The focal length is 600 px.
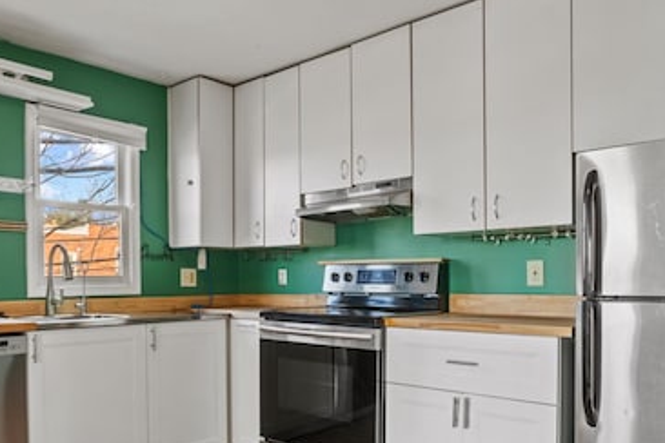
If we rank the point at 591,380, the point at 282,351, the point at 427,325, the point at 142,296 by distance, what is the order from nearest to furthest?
the point at 591,380
the point at 427,325
the point at 282,351
the point at 142,296

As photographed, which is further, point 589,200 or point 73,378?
point 73,378

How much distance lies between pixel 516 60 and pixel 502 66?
7 cm

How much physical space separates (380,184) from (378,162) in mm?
121

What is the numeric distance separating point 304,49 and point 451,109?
1019mm

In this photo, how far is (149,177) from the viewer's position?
3934 millimetres

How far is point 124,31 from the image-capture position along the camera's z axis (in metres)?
3.23

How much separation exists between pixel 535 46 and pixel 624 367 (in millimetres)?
1454

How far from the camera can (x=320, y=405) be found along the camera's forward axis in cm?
294

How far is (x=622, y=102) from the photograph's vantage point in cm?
249

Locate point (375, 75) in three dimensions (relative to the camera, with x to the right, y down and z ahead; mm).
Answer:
(223, -769, 3327)

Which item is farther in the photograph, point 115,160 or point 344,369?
point 115,160

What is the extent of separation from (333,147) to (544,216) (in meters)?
1.29

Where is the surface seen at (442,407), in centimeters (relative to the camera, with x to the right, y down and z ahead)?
(48, 81, 257)

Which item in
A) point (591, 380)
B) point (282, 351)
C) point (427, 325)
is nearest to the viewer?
point (591, 380)

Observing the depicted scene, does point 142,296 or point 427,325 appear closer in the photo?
point 427,325

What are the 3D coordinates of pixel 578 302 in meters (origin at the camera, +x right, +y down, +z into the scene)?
(0.86, 0.29, 2.13)

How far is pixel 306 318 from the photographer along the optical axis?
3.02 m

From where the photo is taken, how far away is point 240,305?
4.13 metres

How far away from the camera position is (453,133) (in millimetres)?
2989

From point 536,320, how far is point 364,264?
1114mm

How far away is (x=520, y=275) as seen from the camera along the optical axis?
300 centimetres

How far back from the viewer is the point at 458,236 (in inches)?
126
